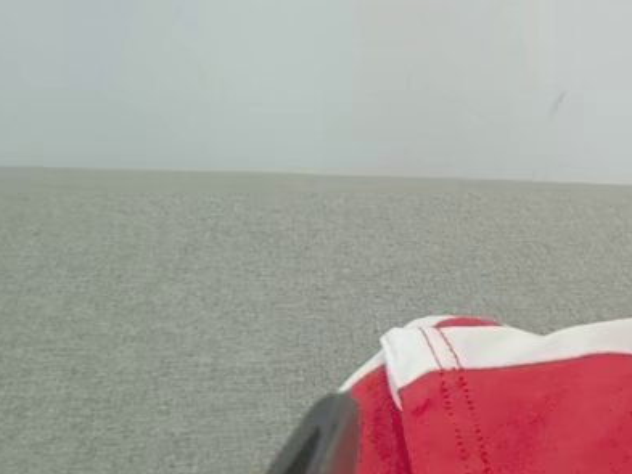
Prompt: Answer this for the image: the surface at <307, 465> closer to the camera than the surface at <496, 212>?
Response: yes

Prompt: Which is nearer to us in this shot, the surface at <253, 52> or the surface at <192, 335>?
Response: the surface at <192, 335>

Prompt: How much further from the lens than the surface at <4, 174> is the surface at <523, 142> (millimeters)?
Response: 185mm

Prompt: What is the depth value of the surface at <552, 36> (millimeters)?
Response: 591mm

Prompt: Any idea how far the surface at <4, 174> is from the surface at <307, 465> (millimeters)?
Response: 380mm

